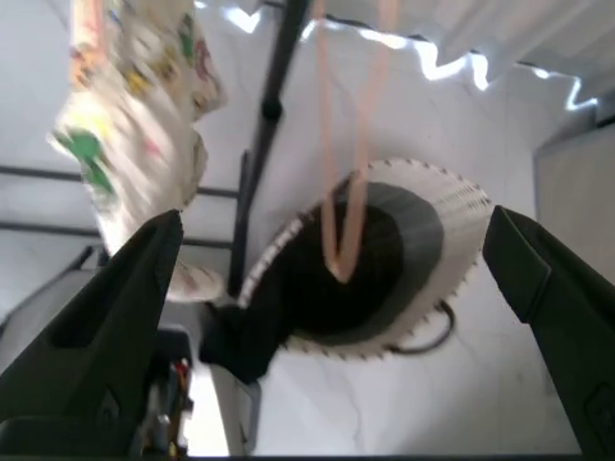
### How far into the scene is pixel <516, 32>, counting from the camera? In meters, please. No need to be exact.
1.20 m or so.

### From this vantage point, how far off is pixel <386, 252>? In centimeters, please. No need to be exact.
I'd say 112 cm.

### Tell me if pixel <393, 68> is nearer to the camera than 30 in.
no

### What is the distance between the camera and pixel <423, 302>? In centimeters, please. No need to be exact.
I'd say 82 cm.

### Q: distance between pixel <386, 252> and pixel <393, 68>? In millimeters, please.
My estimate is 597 mm.

